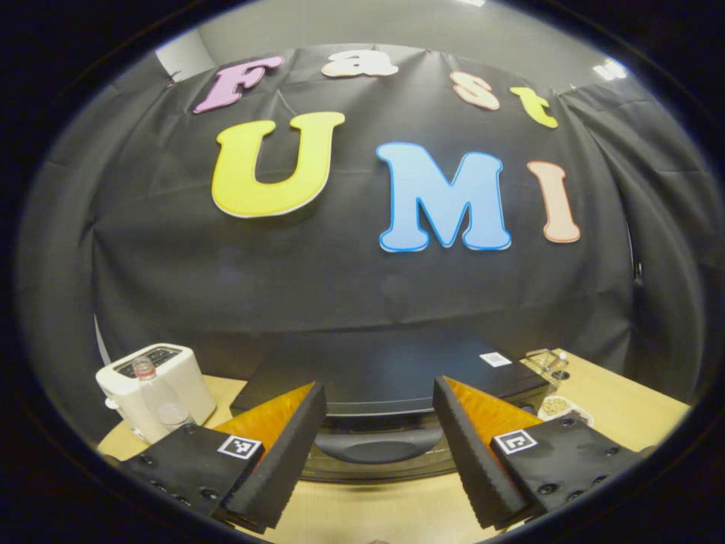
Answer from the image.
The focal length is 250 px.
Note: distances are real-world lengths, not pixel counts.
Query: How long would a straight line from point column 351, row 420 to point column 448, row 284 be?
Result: As the crow flies, point column 351, row 420 to point column 448, row 284 is 17.2 in.
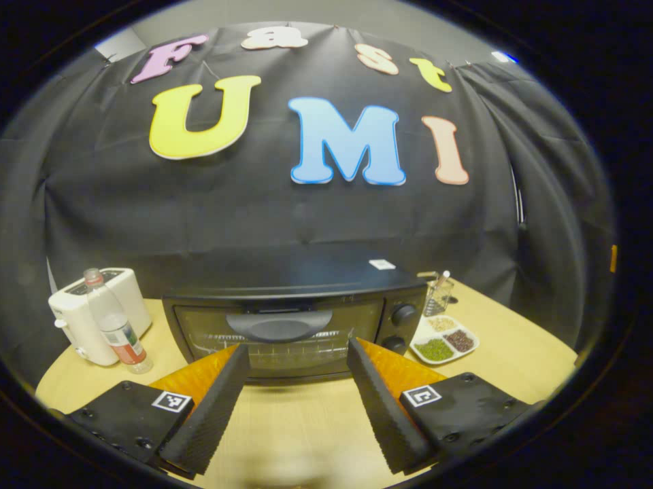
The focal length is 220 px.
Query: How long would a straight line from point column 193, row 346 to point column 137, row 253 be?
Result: As the crow flies, point column 193, row 346 to point column 137, row 253 is 19.6 in.
